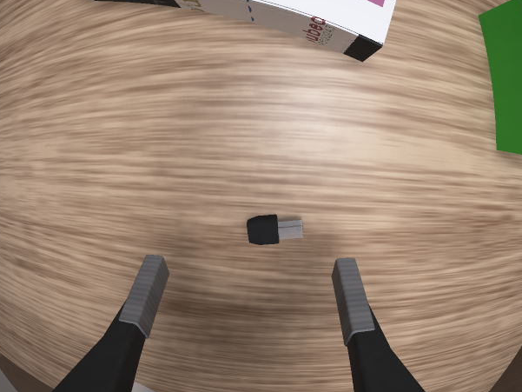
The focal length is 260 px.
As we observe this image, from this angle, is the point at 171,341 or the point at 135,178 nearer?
the point at 135,178

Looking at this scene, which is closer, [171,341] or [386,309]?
[386,309]

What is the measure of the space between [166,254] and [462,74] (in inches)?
9.74

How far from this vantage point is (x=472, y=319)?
17.9 centimetres

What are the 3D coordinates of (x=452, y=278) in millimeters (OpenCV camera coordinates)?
(158, 69, 168)

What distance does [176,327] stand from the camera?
0.196 m

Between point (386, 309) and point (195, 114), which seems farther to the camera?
point (386, 309)

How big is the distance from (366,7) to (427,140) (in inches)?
3.65

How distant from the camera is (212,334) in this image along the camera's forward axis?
19.4cm

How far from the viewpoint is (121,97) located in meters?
0.151

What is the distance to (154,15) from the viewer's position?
0.135 metres

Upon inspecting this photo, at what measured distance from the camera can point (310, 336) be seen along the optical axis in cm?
18.8

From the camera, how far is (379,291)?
0.569 ft

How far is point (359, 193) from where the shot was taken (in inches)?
6.15

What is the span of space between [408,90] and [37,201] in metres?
0.308

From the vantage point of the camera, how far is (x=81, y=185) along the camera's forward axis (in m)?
0.169

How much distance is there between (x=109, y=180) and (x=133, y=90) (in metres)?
0.065

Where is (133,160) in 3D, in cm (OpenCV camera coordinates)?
(-8.6, -2.4, 16.1)

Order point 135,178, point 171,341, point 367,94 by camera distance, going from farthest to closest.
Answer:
point 171,341 → point 135,178 → point 367,94

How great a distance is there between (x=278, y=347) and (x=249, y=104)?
18.8 cm

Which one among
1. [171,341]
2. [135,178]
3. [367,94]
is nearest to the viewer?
[367,94]

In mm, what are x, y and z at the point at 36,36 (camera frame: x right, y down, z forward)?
(-201, -140, 139)

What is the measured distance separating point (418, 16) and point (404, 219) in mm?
141
